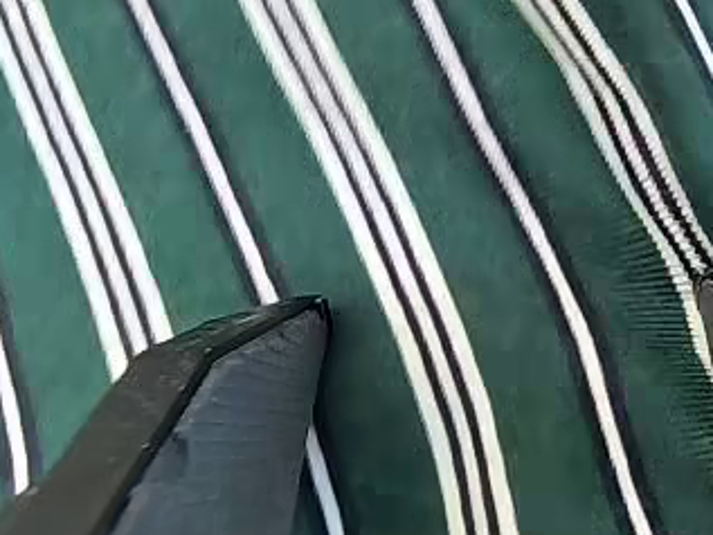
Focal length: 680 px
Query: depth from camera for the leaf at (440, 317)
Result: not in this picture
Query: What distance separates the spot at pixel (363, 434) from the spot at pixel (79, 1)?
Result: roughly 9.1 cm
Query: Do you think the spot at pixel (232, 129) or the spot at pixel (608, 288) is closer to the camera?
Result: the spot at pixel (608, 288)
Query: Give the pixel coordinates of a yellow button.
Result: can't see any yellow button
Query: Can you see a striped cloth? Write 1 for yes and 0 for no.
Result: 1
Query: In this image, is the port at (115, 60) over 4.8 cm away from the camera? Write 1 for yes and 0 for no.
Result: not visible
